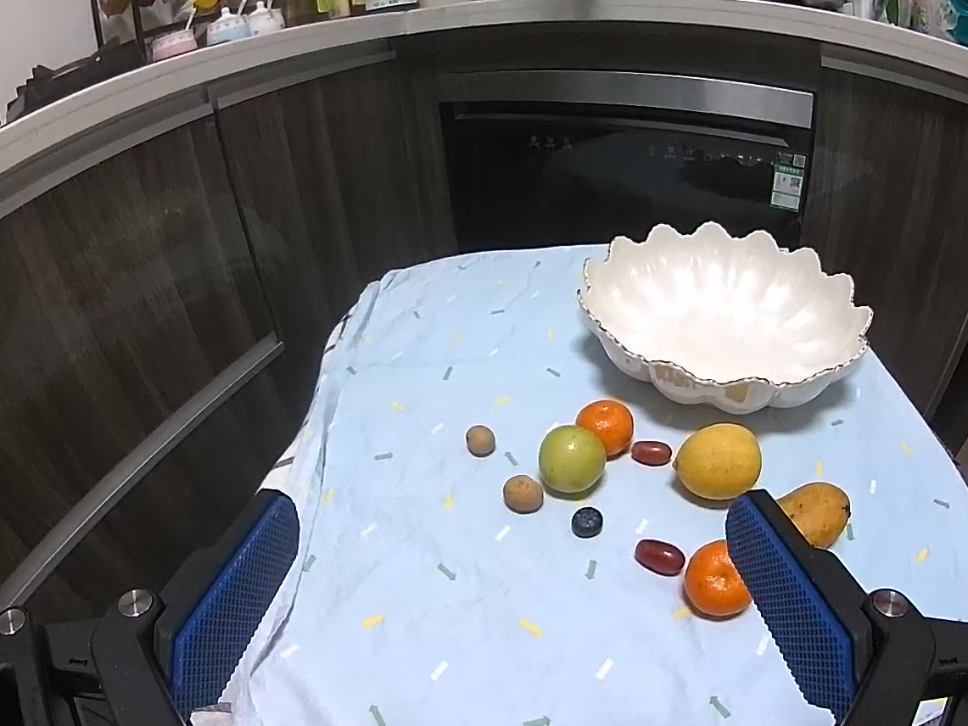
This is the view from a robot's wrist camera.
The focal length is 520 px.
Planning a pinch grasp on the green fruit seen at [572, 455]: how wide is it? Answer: 0.047 meters
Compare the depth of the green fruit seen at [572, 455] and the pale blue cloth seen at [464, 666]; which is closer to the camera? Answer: The pale blue cloth
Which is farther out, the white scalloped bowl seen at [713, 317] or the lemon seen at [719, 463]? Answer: The white scalloped bowl
